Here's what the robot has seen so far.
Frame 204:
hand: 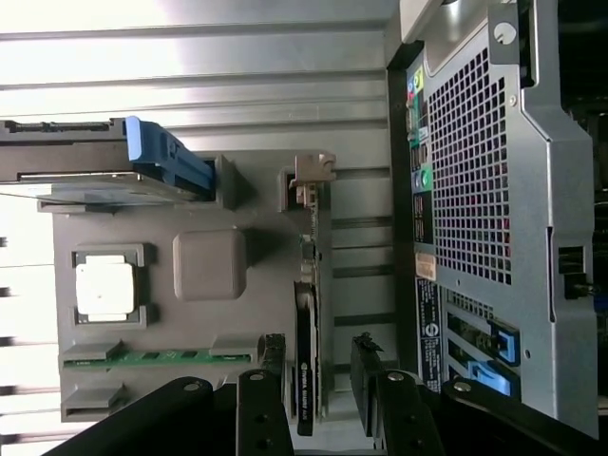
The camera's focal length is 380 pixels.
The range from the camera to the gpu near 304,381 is 22.6 centimetres.
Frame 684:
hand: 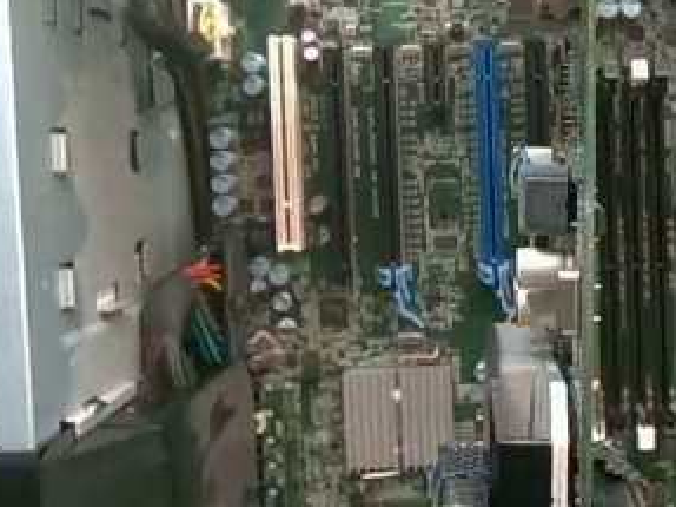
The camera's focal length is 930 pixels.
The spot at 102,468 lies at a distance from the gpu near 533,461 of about 17.4 centimetres.
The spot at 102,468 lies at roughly 27.0 centimetres from the camera.
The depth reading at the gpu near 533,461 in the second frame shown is 12.4 centimetres.
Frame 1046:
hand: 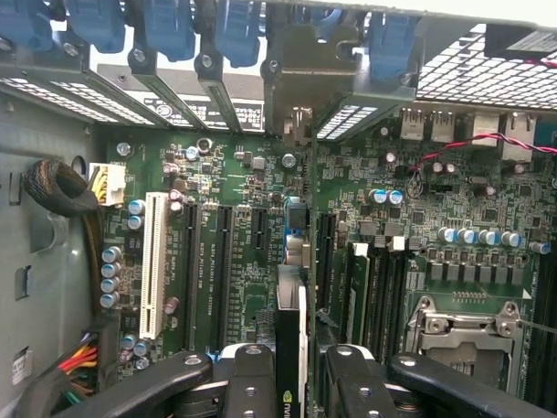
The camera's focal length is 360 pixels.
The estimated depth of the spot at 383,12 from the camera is 7.1 centimetres.
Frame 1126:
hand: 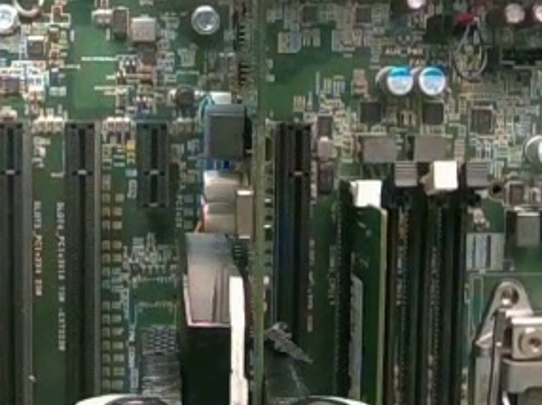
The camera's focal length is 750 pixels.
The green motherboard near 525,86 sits 23.1 centimetres from the camera.
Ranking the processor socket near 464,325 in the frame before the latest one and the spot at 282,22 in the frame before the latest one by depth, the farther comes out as the processor socket near 464,325 in the frame before the latest one.
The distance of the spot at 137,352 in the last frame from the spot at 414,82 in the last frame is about 11.5 centimetres.
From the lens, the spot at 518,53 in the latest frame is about 22.8 centimetres away.
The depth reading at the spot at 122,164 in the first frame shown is 14.4 centimetres.
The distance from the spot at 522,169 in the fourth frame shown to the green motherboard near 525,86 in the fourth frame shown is 2.5 centimetres.
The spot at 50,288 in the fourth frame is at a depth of 21.9 centimetres.
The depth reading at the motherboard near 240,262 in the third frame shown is 22.2 centimetres.
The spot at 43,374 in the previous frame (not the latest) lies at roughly 16.9 centimetres from the camera.
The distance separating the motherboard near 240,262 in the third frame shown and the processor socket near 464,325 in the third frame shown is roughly 14.6 centimetres.
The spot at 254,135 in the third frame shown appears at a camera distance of 21.9 centimetres.
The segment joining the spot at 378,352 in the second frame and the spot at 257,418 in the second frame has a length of 5.7 centimetres.
